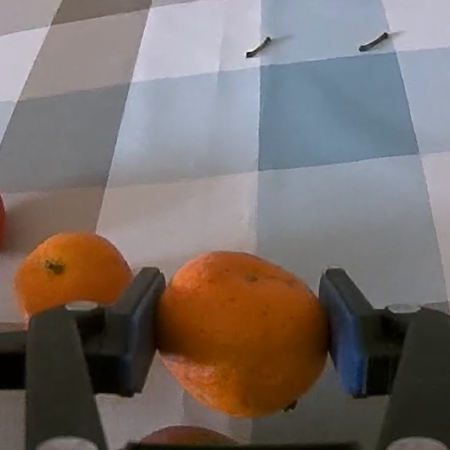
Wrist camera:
Measure the width of the orange at pixel (243, 344) from the image. [centimeters] Round it.
4 cm
How far does the orange at pixel (243, 344) lie from the point of view of this shot in centimeters? Round it.
11 cm
